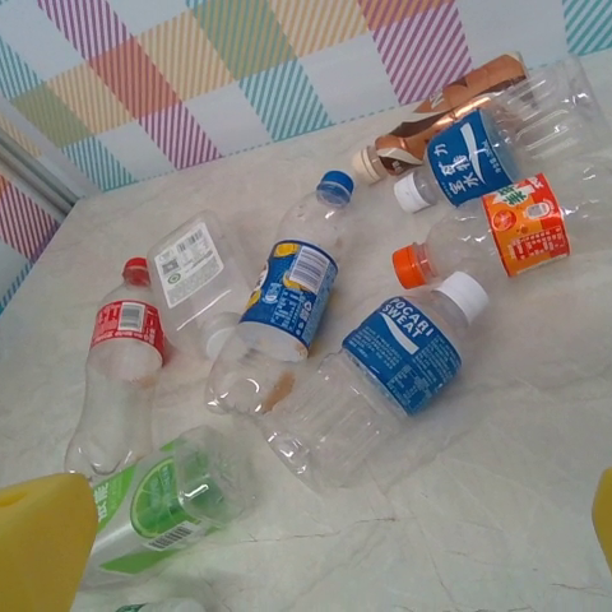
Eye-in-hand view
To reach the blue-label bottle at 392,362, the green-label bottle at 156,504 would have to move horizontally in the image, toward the right.
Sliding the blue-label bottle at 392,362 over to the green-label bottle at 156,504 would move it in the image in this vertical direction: down.
